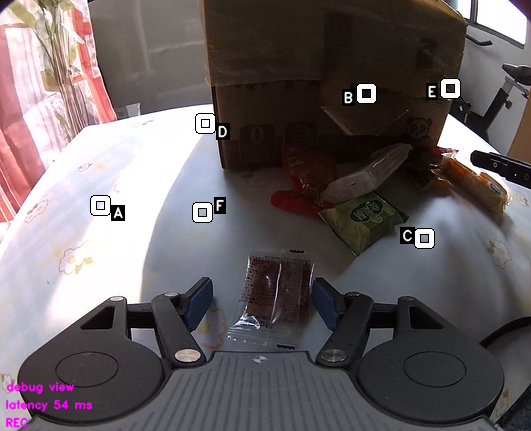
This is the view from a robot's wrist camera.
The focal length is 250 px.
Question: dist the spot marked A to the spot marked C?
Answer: about 13.1 inches

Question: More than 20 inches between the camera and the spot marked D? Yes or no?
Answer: no

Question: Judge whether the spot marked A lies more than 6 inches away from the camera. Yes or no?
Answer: yes

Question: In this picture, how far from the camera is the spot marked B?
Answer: about 8.0 inches

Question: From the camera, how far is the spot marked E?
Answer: about 8.0 inches

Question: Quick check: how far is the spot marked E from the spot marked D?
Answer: about 14.1 inches

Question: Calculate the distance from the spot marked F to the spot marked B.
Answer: about 7.7 inches

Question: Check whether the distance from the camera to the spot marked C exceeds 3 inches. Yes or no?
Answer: yes

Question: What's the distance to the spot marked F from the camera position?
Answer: about 8.7 inches

